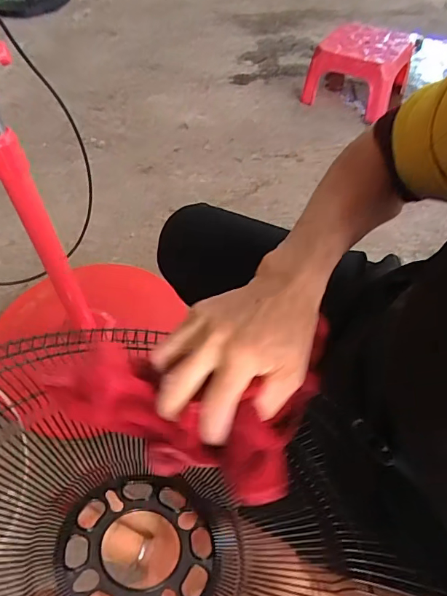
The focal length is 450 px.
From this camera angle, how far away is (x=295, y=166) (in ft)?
4.538

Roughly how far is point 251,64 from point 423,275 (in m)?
1.607

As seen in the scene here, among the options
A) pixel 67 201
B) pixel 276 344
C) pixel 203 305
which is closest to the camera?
pixel 276 344

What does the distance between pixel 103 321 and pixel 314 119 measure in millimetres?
1074

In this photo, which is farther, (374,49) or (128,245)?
(374,49)

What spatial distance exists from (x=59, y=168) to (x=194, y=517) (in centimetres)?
129.7

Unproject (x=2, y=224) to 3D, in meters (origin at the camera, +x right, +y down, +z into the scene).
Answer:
(-0.598, -0.198, 1.226)

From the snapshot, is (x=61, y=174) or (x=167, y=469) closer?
(x=167, y=469)

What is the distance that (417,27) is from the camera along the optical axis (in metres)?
1.954

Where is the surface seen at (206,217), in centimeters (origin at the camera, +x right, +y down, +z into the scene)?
(-2.2, -10.2, 57.5)

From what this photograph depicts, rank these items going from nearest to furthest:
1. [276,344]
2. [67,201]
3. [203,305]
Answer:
[276,344], [203,305], [67,201]

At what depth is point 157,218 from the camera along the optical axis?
1.226m

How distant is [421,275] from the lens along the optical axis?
0.499 m

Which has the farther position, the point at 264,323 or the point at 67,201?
the point at 67,201

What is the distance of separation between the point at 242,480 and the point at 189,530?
0.147 feet

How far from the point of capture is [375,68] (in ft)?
4.852

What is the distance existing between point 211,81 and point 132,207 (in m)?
0.822

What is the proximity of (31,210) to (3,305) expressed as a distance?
0.450 metres

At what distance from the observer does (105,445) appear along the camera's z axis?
1.059 feet

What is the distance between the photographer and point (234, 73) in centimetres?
181.3

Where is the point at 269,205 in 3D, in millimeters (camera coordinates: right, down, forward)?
(128, -255, 1255)

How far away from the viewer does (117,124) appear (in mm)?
1547

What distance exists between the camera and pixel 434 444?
274 millimetres
